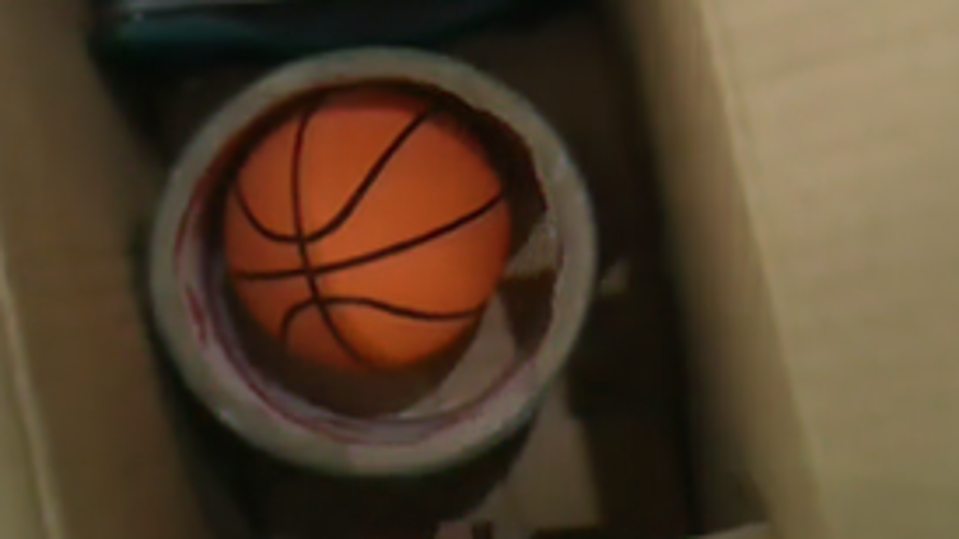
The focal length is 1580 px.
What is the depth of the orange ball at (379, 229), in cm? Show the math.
Actual size ~ 5.7 cm
Opposite edges: (225, 229), (509, 229)
Size in pixels = 509 - 225 = 284 px
Distance = focal length * actual size / size in pixels = 1580 * 5.7 / 284 = 31.7 cm
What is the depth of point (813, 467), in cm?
22.3
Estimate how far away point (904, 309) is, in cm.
22.0
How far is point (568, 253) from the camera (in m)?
0.311
